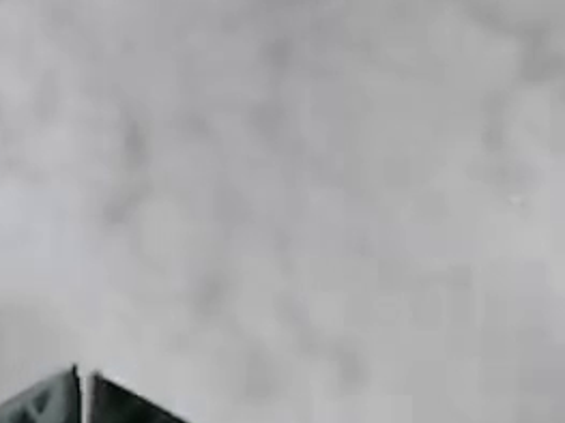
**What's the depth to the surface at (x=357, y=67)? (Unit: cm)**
18.5 cm.

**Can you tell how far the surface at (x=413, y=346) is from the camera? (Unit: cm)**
17.5 cm.

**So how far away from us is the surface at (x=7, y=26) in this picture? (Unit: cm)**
19.3 cm.

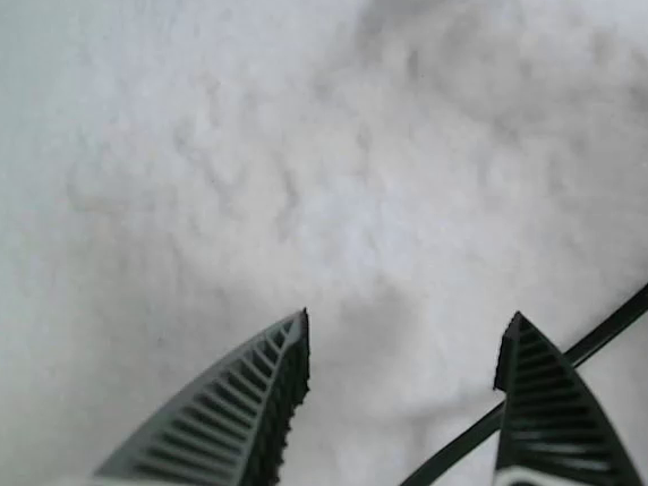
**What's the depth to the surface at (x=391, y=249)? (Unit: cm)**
17.2 cm.

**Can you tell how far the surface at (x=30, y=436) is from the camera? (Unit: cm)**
19.7 cm.

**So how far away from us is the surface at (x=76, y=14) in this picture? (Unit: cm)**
22.8 cm.

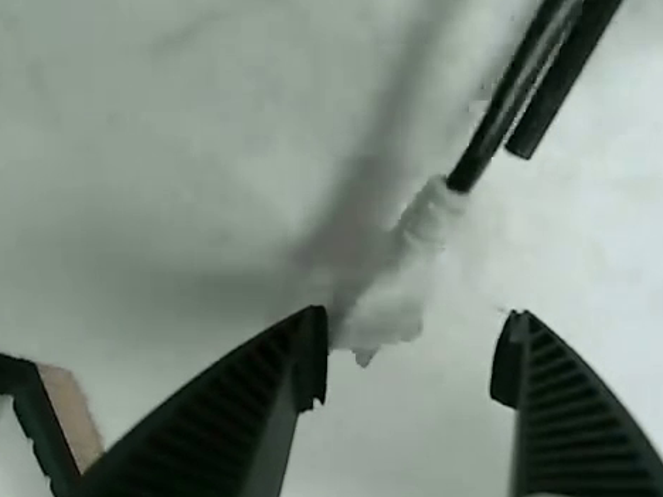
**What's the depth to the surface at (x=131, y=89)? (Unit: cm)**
10.8 cm.

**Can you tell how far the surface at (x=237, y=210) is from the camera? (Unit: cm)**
12.3 cm.

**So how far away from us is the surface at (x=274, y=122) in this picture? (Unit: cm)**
11.3 cm.

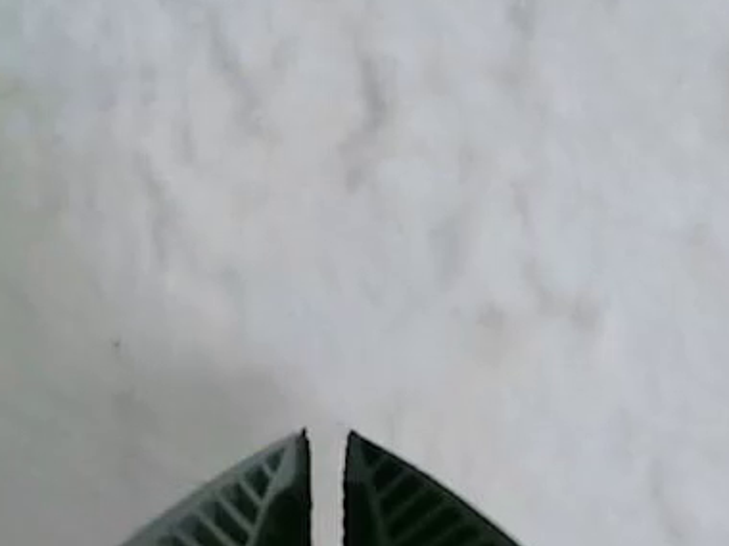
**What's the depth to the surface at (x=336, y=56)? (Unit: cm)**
17.3 cm.

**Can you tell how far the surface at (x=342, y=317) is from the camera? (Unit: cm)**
16.6 cm.

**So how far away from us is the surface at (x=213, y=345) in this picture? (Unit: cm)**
17.1 cm.

